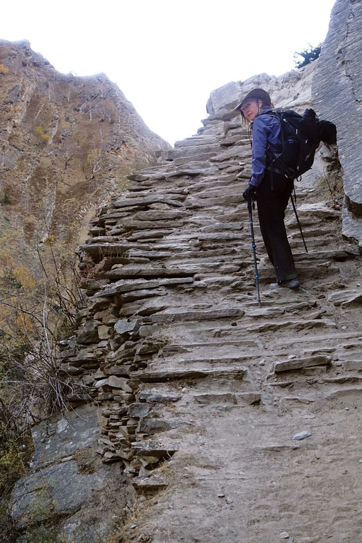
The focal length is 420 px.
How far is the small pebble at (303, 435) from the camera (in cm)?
312.1
